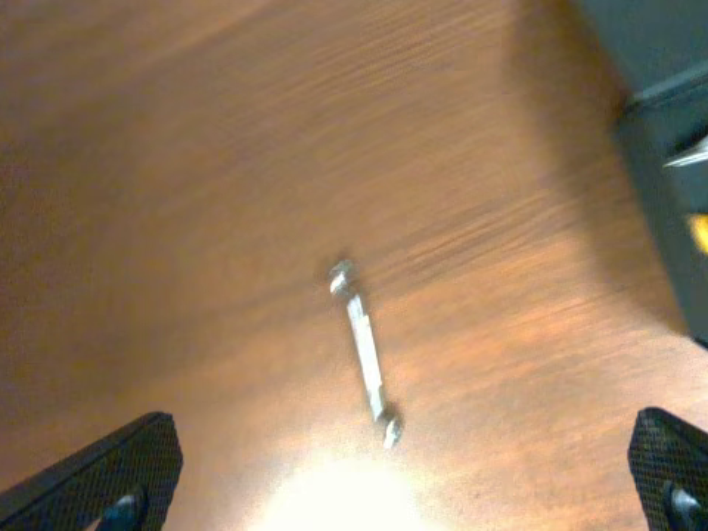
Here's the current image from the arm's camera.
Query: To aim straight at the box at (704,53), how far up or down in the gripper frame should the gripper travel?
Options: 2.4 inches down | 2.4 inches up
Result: 2.4 inches up
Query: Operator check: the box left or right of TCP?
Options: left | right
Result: right
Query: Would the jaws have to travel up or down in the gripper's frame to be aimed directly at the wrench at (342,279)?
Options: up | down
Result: down
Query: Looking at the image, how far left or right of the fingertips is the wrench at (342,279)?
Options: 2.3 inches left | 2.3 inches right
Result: 2.3 inches left
